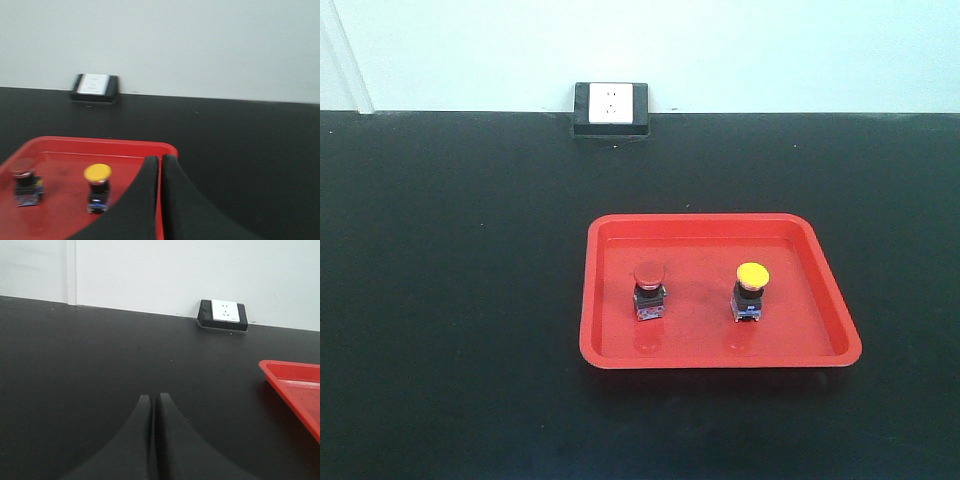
* **the yellow-capped switch at (97,187) camera range:** 39.4 centimetres.
* **farther item, the socket box at (94,86) vs the red-capped switch at (24,183):** The socket box.
* **lens-to-point at (169,202) distance:** 8.5 centimetres.
* **d(the point at (155,138), the red-capped switch at (24,183)):** 31.1 centimetres.
* **lens-to-point at (173,8) distance:** 77.3 centimetres.
* **depth at the point at (149,153):** 54.7 centimetres.
* **lens-to-point at (243,143) distance:** 61.5 centimetres.
